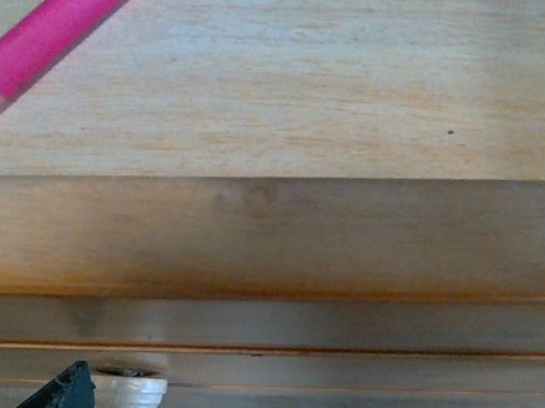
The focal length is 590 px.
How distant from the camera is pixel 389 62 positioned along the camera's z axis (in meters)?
0.194

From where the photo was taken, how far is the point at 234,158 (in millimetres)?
180

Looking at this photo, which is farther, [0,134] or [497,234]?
[0,134]

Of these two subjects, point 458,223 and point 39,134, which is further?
point 39,134

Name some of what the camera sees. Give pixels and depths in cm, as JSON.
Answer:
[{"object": "open drawer", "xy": [273, 239], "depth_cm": 7.3}, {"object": "pink marker", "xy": [44, 31], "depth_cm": 19.6}]

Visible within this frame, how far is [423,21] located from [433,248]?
0.146 m

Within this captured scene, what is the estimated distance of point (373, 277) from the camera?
7.1 centimetres

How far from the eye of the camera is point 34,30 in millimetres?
195

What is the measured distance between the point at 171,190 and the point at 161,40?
13.7 centimetres

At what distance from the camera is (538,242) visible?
7.5 centimetres

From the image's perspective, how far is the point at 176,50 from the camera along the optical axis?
0.198 m

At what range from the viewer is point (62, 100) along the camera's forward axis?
0.192 m

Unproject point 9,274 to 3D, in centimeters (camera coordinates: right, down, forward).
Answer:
(-3.4, 0.9, 7.6)

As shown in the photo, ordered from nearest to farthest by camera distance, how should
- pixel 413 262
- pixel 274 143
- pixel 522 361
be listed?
pixel 413 262
pixel 522 361
pixel 274 143

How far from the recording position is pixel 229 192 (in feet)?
0.247

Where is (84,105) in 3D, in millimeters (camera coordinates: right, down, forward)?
(-61, -32, 191)

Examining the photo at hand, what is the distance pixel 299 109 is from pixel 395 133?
1.21 inches
